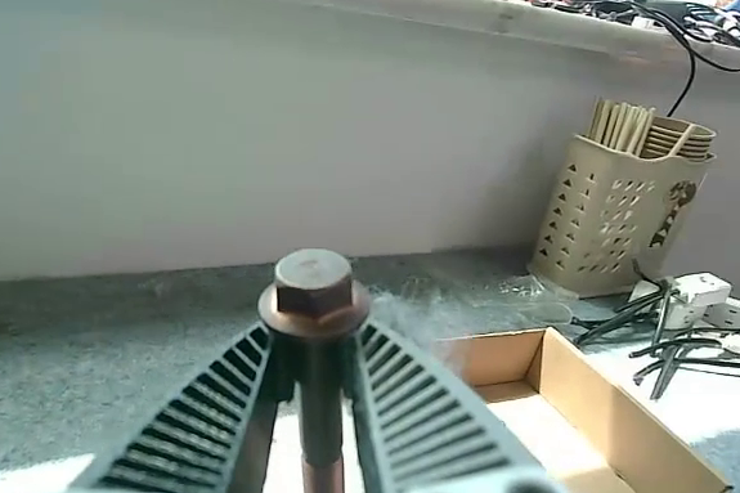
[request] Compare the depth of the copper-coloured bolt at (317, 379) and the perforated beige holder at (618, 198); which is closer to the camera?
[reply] The copper-coloured bolt
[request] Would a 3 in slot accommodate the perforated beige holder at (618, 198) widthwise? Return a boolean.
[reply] False
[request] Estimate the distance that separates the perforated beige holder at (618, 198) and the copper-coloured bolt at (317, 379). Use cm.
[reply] 51.4 cm
